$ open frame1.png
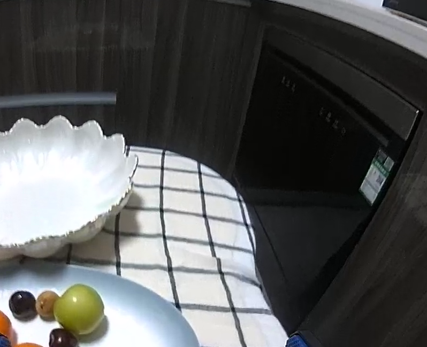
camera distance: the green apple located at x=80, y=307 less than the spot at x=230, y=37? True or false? True.
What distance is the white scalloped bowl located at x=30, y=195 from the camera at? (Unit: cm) 43.0
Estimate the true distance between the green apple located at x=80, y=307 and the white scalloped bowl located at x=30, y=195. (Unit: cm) 24.6
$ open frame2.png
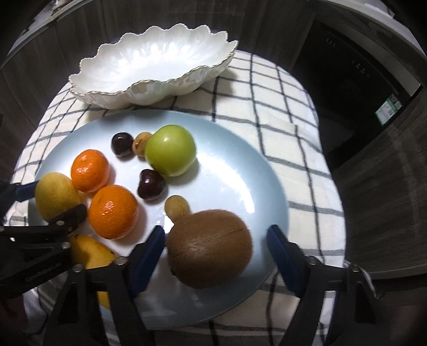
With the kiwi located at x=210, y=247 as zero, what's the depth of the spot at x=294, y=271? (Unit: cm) -2.8
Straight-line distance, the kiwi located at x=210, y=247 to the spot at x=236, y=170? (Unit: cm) 9.5
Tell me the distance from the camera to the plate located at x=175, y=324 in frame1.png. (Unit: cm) 29.4
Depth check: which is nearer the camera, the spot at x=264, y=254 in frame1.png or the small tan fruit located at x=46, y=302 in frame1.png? small tan fruit located at x=46, y=302 in frame1.png
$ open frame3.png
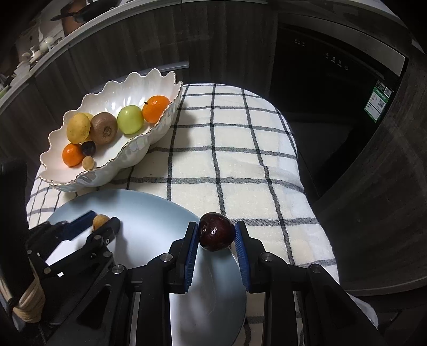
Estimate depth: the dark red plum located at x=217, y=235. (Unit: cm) 10.6
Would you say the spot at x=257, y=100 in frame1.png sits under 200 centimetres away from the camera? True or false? True.
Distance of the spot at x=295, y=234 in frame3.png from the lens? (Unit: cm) 15.8
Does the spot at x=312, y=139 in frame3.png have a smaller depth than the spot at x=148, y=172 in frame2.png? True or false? False.
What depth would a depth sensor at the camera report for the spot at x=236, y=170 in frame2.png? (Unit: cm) 17.0
